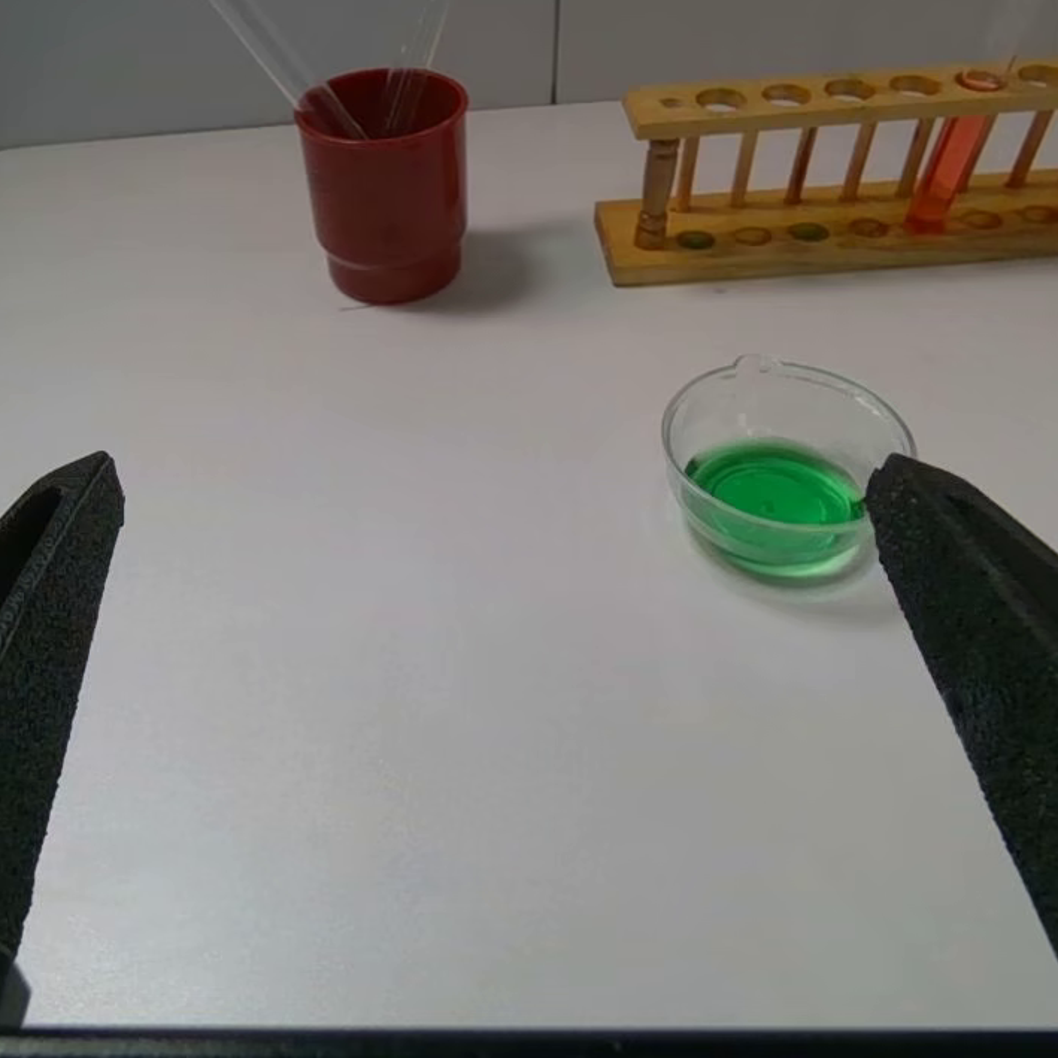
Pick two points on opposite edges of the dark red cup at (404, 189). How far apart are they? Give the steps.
Actual span ≈ 7.3 cm
Opposite edges: (312, 205), (464, 179)
Span in pixels = √((464 - 312)² + (205 - 179)²) = 154 px
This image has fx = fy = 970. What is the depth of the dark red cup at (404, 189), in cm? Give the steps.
Depth = focal length × actual span / span in pixels = 970 × 7.3 / 154 = 46.0 cm
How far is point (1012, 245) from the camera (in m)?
0.48
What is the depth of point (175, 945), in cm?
28.1
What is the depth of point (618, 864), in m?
0.29
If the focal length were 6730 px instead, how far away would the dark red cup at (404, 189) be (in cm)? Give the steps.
Depth = focal length × actual span / span in pixels = 6730 × 7.3 / 154 = 319.0 cm
